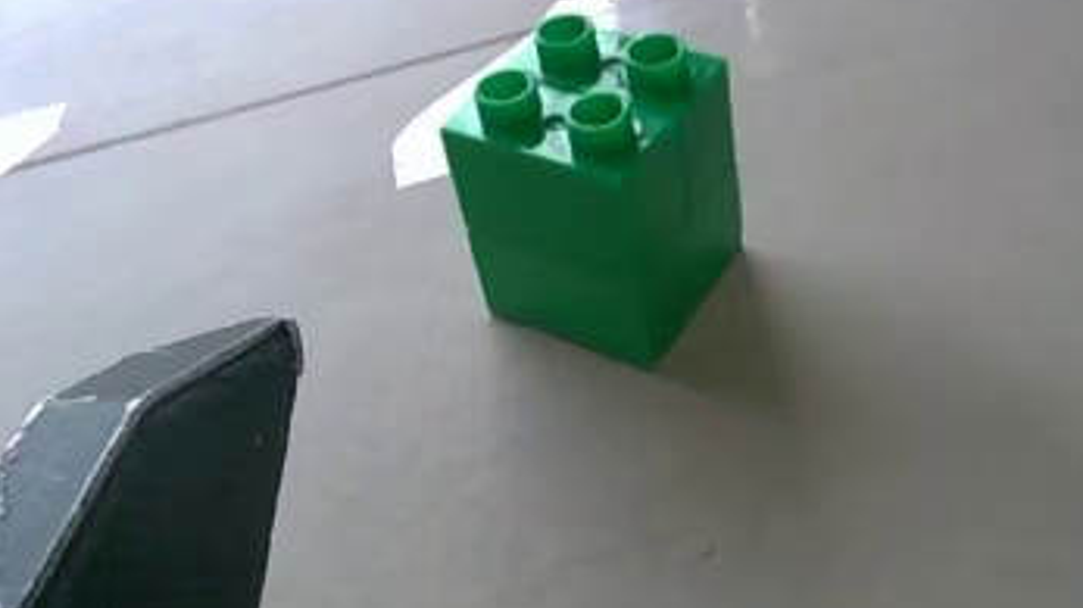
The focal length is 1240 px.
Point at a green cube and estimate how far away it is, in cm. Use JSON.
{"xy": [591, 144], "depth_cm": 16.6}
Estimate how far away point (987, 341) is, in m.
0.174
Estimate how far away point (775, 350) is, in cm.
18.1
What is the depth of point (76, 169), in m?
0.245
